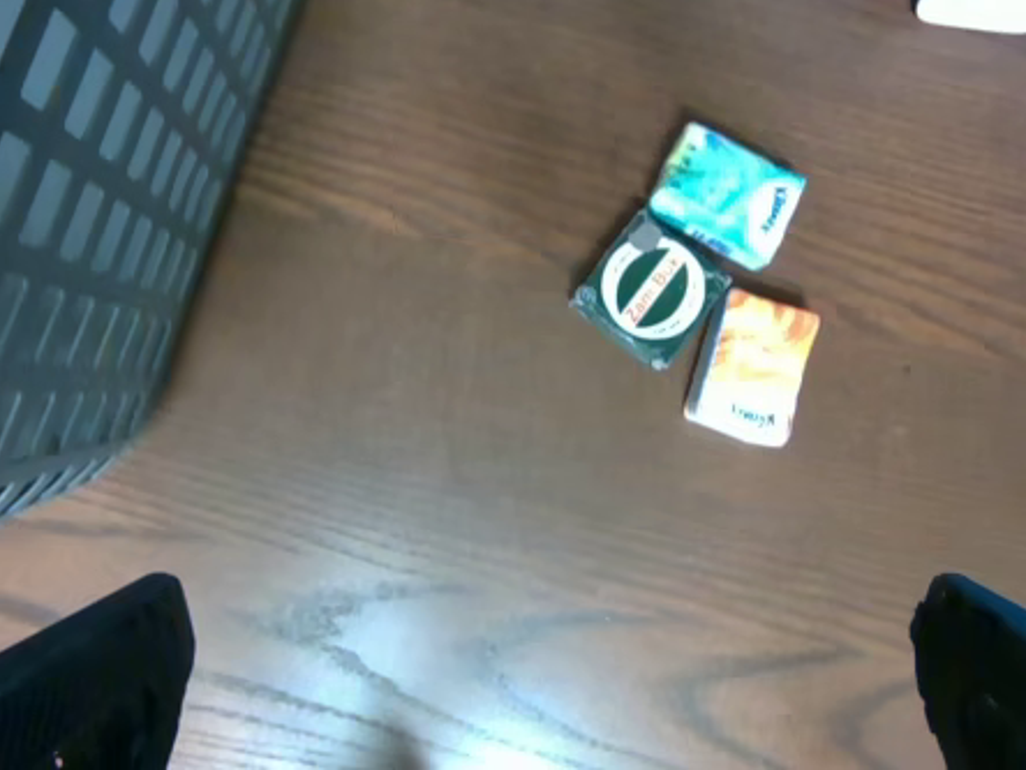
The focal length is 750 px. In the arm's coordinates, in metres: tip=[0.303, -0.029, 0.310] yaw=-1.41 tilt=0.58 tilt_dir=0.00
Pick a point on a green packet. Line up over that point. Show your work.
Green packet: pixel (657, 285)
Spot straight below the gripper: (483, 480)
Offset right in the image ≈ 0.090 m
Offset up in the image ≈ 0.104 m
Image right, in the arm's axes = (cos(yaw), sin(yaw)) = (cos(-1.41), sin(-1.41)) = (0.160, -0.987)
Image up, in the arm's axes = (-sin(yaw), cos(yaw)) = (0.987, 0.160)
Move = offset right * image right + offset up * image up = 0.090 * (0.160, -0.987) + 0.104 * (0.987, 0.160) = (0.117, -0.072) m
Goal = tip + move = (0.303, -0.029) + (0.117, -0.072) = (0.420, -0.101) m
Distance to move = sqrt(0.117^2 + (-0.072)^2) = 0.137 m
Lined up before the move (within 0.02 m)? 0.137 >= 0.02, so no
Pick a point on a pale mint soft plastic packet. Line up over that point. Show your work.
Pale mint soft plastic packet: pixel (729, 195)
Spot straight below the gripper: (483, 480)
Offset right in the image ≈ 0.128 m
Offset up in the image ≈ 0.152 m
Image right, in the arm's axes = (cos(yaw), sin(yaw)) = (cos(-1.41), sin(-1.41)) = (0.160, -0.987)
Image up, in the arm's axes = (-sin(yaw), cos(yaw)) = (0.987, 0.160)
Move = offset right * image right + offset up * image up = 0.128 * (0.160, -0.987) + 0.152 * (0.987, 0.160) = (0.171, -0.102) m
Goal = tip + move = (0.303, -0.029) + (0.171, -0.102) = (0.474, -0.131) m
Distance to move = sqrt(0.171^2 + (-0.102)^2) = 0.199 m
Lined up before the move (within 0.02 m)? 0.199 >= 0.02, so no
